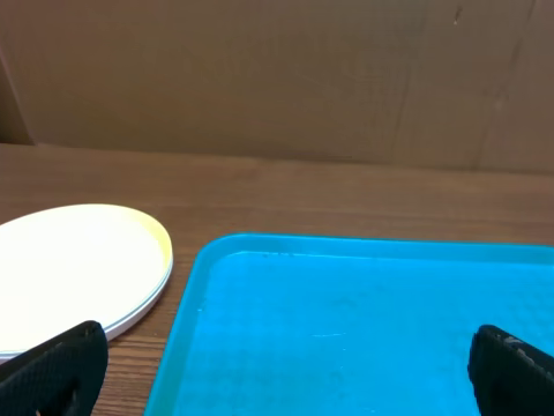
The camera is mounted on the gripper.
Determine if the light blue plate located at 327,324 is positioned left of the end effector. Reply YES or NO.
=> NO
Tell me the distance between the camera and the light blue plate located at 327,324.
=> 313 millimeters
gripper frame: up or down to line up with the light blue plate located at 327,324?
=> down
